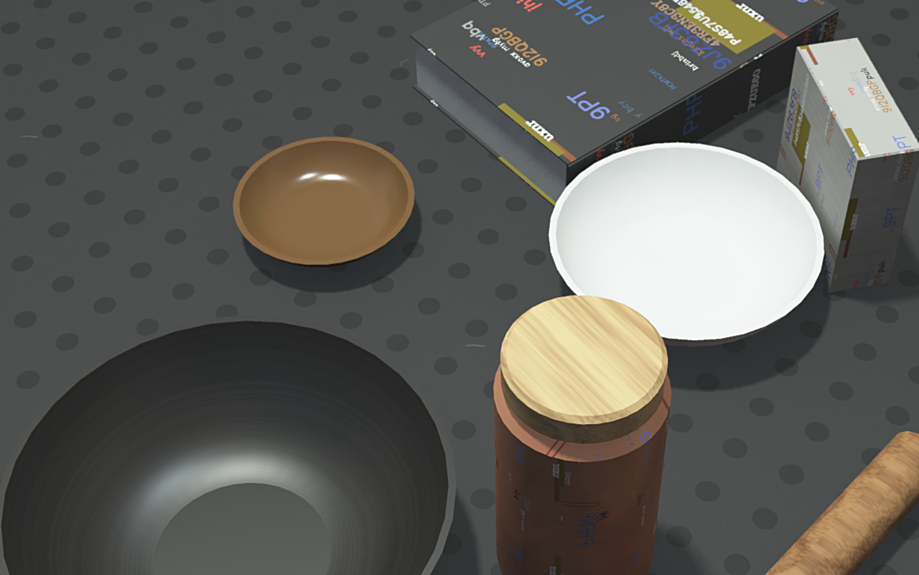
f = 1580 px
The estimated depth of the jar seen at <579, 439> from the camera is 541 mm.
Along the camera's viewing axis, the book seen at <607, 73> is 794 mm out.
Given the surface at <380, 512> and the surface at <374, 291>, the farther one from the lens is the surface at <374, 291>.
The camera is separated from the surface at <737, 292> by 735 mm.
